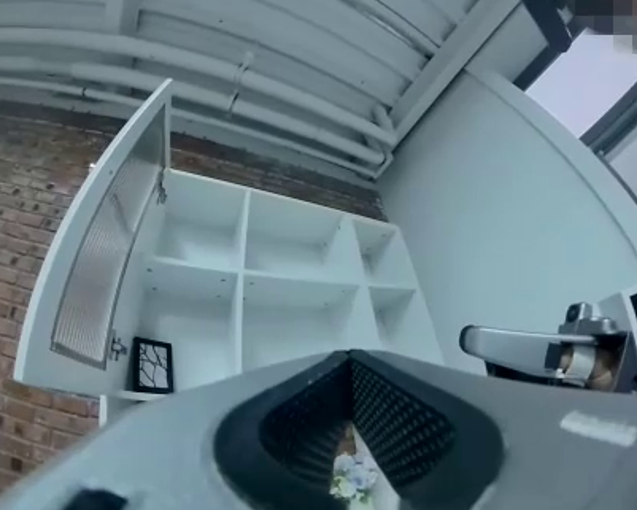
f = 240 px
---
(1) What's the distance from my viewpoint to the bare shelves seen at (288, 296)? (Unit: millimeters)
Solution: 822
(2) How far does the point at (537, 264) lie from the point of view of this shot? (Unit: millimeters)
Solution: 749
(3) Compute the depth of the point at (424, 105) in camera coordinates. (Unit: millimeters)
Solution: 1312
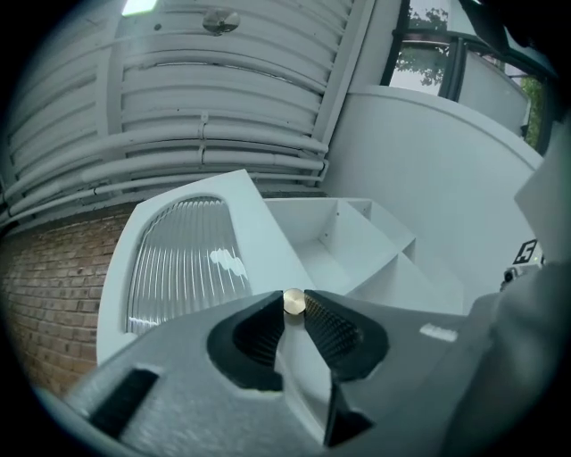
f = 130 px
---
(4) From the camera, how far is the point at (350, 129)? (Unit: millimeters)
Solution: 1028
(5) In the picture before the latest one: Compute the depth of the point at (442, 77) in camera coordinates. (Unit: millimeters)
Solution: 1132
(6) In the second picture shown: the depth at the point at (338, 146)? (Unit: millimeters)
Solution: 1185
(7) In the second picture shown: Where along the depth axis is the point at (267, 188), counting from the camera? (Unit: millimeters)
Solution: 1152
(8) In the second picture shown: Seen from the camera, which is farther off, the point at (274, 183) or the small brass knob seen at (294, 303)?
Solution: point at (274, 183)
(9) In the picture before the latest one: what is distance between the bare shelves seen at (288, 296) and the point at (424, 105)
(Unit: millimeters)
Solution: 1464
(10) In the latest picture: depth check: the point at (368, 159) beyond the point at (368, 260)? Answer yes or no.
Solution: Yes.
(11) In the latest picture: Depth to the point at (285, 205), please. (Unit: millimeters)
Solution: 450
